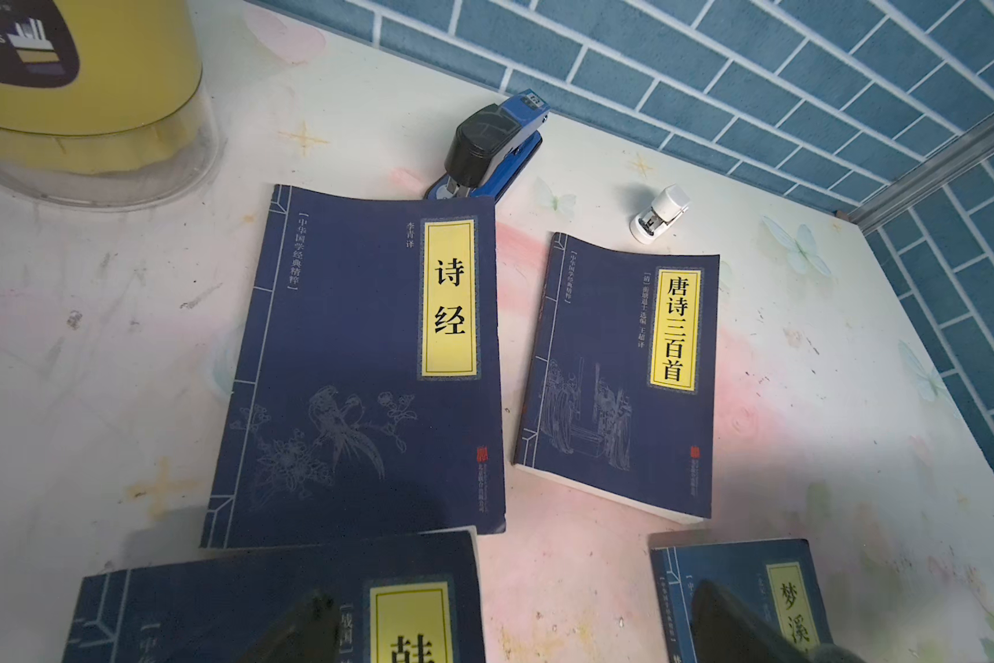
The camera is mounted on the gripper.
Zoomed in at the top of this image and scrolling down, which of the book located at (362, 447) or the blue stapler comes into view first? Return JSON.
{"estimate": "the blue stapler"}

Would a line sliding down from the top of the photo reach the book before the blue stapler? Return JSON.
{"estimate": "no"}

In the unaltered camera image, is the book to the left or right of the gripper? Return JSON.
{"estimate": "left"}

